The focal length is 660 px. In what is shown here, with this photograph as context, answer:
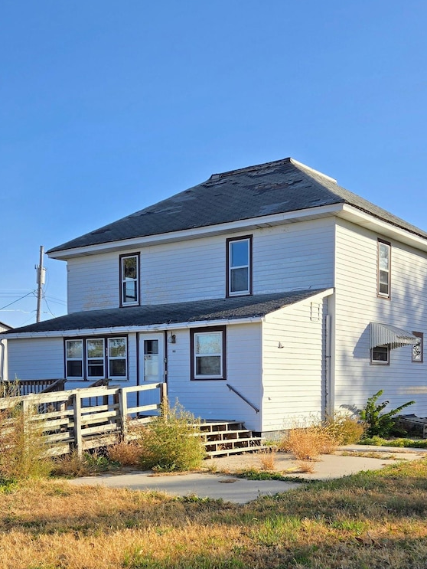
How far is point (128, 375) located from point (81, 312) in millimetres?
4990

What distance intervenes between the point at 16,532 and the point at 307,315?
12018 mm

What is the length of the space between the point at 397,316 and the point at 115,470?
12838mm

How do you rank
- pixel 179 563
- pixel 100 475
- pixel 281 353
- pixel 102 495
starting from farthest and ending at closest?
pixel 281 353 → pixel 100 475 → pixel 102 495 → pixel 179 563

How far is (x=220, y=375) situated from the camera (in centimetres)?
1771

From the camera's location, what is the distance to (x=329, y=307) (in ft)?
62.1

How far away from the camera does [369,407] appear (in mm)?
19633

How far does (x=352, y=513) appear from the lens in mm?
7871

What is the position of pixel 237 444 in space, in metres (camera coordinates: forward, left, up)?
(16.19, -0.59, -3.93)

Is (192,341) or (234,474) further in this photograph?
(192,341)

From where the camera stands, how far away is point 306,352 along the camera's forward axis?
1813 cm

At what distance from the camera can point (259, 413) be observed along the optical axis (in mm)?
16633

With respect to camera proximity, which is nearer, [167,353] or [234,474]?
[234,474]

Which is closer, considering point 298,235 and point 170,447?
point 170,447

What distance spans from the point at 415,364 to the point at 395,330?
330 centimetres

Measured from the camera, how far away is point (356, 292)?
19786mm

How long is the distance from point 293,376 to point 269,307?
206 cm

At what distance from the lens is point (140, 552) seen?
20.4 ft

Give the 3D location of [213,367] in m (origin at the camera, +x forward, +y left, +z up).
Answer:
(17.98, -0.01, -2.28)

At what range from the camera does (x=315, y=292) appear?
60.2 ft

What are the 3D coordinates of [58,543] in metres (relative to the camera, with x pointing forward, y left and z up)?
(6.64, 1.55, -2.60)

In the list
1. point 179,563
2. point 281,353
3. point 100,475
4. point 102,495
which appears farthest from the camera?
point 281,353

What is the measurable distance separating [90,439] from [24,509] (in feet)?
16.2
